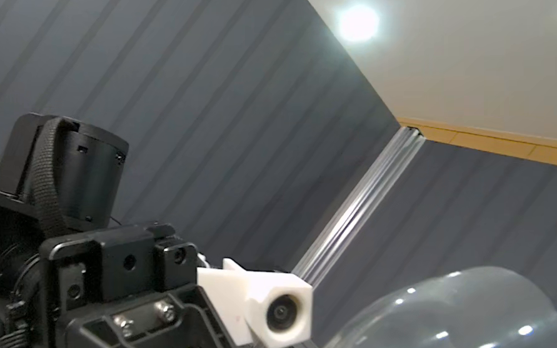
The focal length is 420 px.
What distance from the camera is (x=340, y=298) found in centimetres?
88.9

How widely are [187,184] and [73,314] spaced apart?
2.064 feet

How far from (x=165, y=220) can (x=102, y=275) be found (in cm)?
61.8

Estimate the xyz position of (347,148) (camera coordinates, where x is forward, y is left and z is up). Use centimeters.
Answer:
(94.7, -13.1, 4.8)

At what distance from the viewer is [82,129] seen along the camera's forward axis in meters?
0.224

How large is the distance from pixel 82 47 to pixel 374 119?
608mm

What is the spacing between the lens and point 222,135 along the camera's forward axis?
31.02 inches

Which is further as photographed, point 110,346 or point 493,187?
point 493,187

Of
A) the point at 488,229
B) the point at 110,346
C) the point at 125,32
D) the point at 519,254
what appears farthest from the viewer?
the point at 488,229

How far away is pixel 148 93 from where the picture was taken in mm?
698

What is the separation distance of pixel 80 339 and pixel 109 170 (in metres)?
0.116

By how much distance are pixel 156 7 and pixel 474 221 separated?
639 millimetres

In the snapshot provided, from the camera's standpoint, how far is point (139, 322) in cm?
16.2

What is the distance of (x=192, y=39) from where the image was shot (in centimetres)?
72.0

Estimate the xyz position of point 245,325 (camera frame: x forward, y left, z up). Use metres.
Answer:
(0.232, 0.020, -0.080)

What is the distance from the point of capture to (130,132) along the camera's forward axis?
695 millimetres

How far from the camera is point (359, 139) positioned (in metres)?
0.958

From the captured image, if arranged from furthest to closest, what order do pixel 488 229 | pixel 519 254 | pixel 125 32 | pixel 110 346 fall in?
pixel 488 229 → pixel 519 254 → pixel 125 32 → pixel 110 346

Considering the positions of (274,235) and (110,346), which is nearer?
(110,346)

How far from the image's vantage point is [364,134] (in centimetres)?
96.2

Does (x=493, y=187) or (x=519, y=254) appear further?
(x=493, y=187)

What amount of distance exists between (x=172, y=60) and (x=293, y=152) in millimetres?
302

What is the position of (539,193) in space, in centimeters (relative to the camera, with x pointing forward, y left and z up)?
(78.2, -39.6, -3.4)
